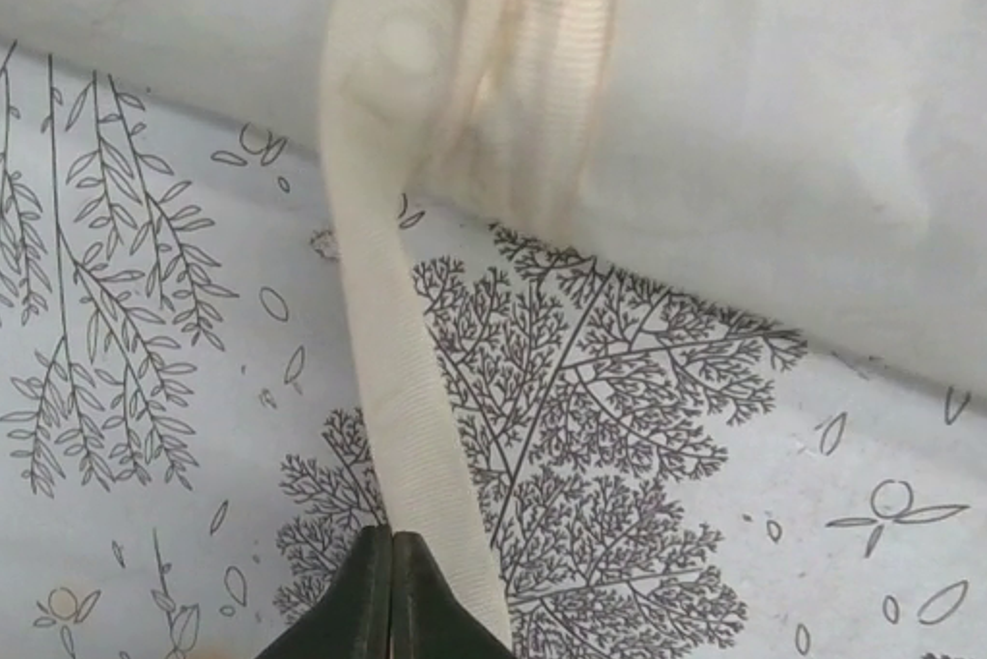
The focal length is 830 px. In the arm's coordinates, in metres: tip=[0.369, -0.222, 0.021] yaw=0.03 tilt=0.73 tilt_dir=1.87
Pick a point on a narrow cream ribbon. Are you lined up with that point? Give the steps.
Narrow cream ribbon: at (464, 47)
Going straight down, the gripper lands at: (414, 526)
Offset right in the picture: about 0.012 m
Offset up in the picture: about 0.081 m
Picture right, in the arm's axes = (cos(yaw), sin(yaw)) = (cos(0.03), sin(0.03)) = (1.000, 0.030)
Picture up, in the arm's axes = (-sin(yaw), cos(yaw)) = (-0.030, 1.000)
Move = offset right * picture right + offset up * picture up = 0.012 * (1.000, 0.030) + 0.081 * (-0.030, 1.000) = (0.010, 0.081) m
Goal = tip + move = (0.369, -0.222) + (0.010, 0.081) = (0.379, -0.141) m
Distance to move = sqrt(0.010^2 + 0.081^2) = 0.082 m
Lined up (within 0.02 m)? 0.082 >= 0.02, so no
